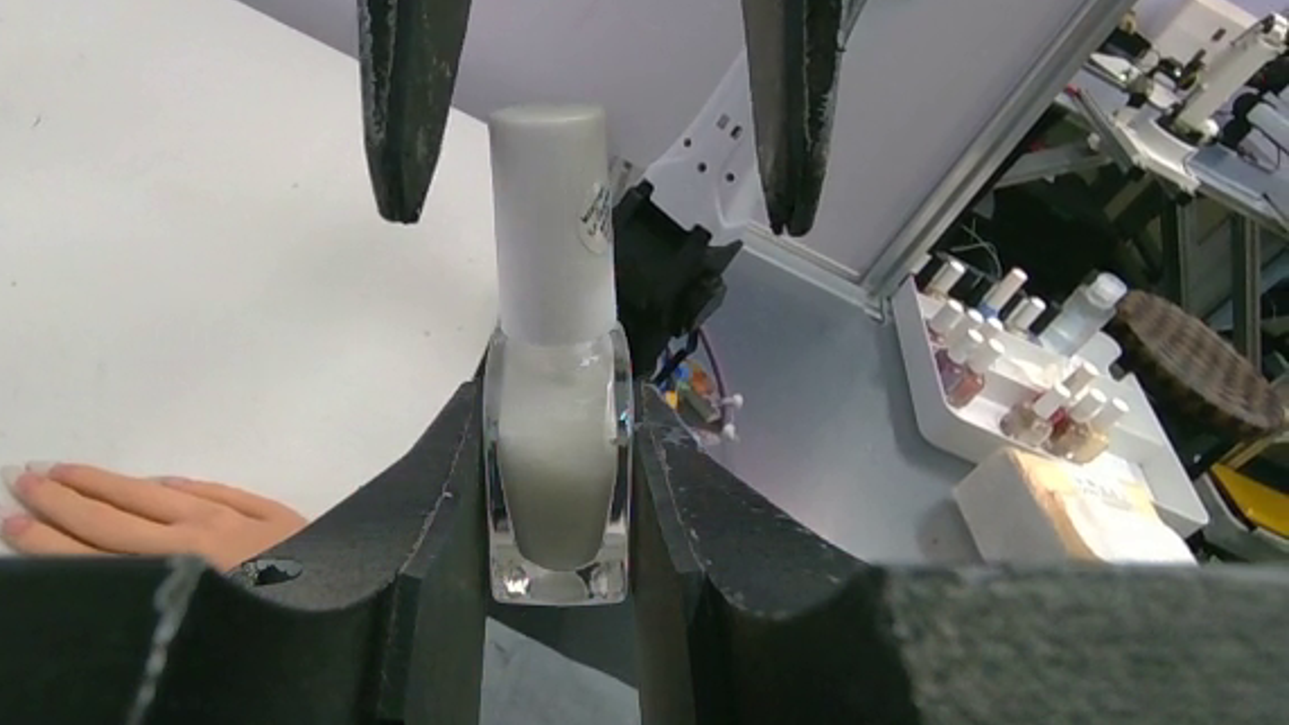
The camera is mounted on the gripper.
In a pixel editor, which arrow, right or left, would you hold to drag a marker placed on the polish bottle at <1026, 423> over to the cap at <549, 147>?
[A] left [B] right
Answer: [A] left
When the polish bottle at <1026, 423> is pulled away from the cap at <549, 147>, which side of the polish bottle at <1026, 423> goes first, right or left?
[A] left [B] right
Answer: [B] right
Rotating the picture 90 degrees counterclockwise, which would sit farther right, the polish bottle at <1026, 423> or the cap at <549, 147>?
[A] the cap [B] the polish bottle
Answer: [B] the polish bottle
